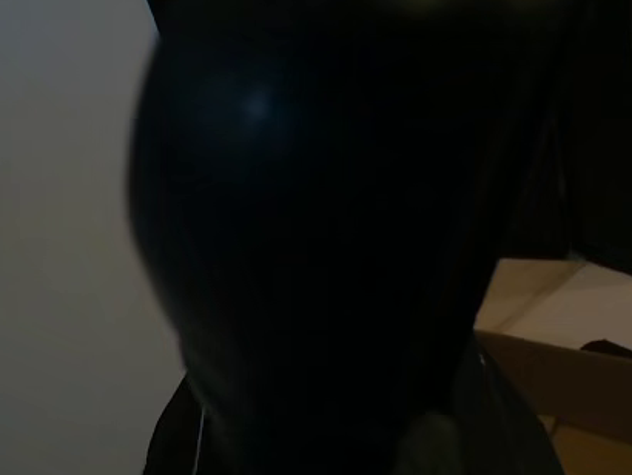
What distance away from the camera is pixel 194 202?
0.052 metres

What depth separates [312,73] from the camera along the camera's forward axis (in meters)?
0.052

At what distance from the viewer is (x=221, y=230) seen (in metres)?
0.049

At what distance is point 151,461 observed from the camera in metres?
0.076

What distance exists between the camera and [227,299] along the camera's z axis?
0.060 meters

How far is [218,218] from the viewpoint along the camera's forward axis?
0.050 m
